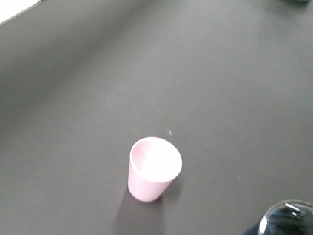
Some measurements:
Teleop here, how wide is the cup near column 154, row 169 so I can set the jaws in cm? Format: JSON
Answer:
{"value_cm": 7.1}
what is distance of the cup near column 154, row 169 to the camera
(in cm) Format: JSON
Answer:
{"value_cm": 44.3}
